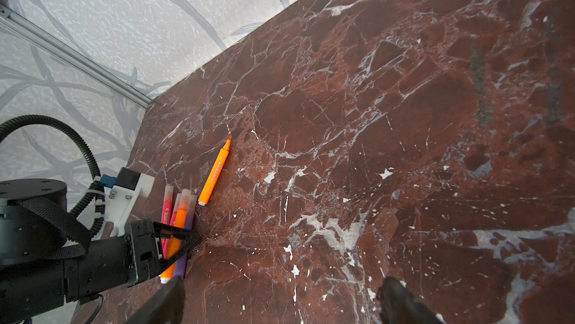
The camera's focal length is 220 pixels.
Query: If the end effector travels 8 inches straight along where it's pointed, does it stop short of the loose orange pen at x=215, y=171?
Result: Yes
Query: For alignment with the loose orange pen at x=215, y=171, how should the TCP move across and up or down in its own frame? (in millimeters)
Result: Left: 109 millimeters; down: 102 millimeters
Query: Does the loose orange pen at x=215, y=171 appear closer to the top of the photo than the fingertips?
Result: Yes
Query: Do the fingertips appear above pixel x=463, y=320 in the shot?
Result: Yes
